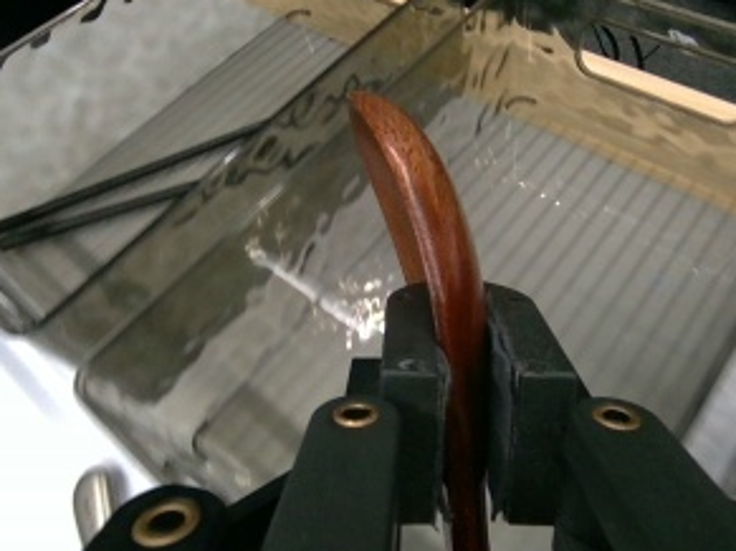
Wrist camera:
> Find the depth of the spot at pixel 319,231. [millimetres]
Depth: 271 mm.
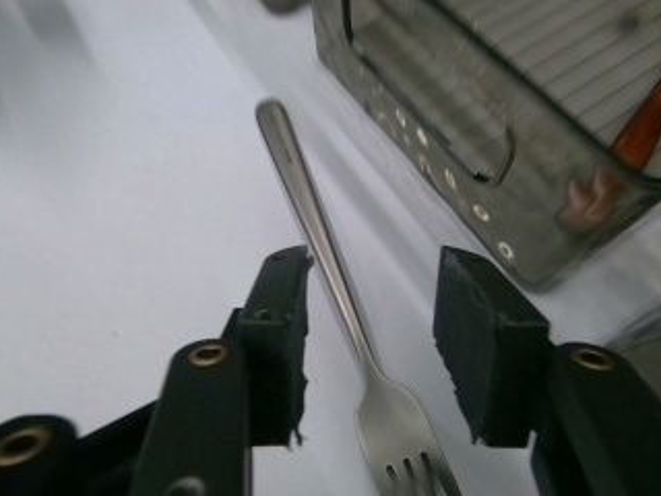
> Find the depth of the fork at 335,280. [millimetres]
Depth: 166 mm.
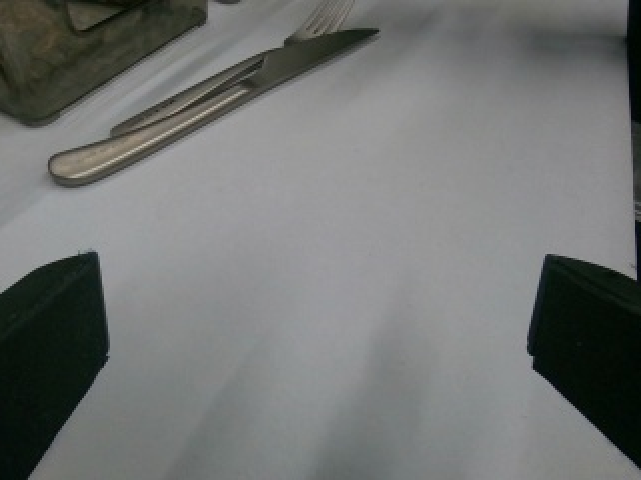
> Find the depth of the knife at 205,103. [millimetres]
Depth: 222 mm.
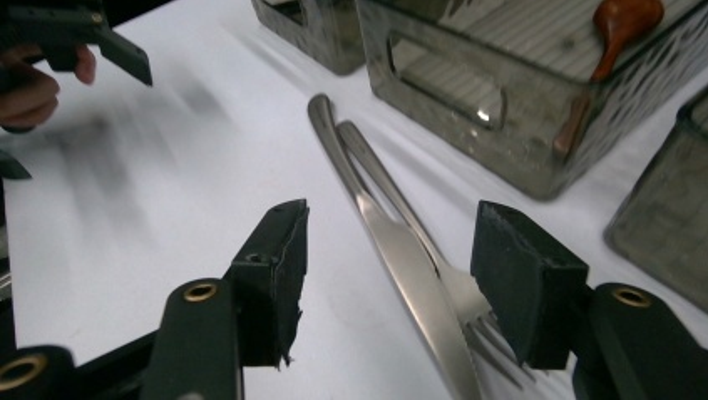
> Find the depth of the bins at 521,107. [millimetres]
Depth: 161 mm.
